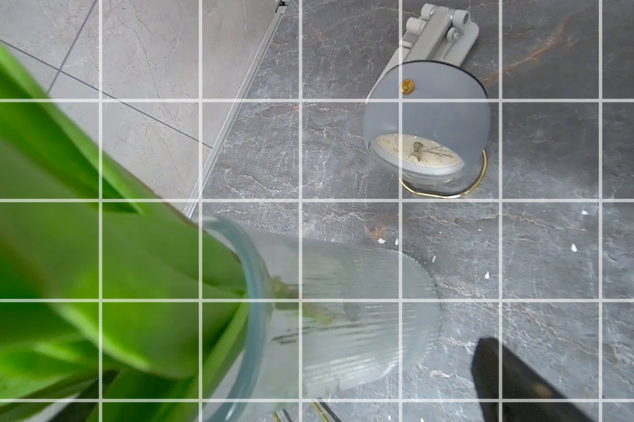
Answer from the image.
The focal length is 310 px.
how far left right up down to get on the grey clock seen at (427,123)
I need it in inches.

Right 2.3 inches; up 1.1 inches.

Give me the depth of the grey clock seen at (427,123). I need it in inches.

Approximately 7.4 inches.

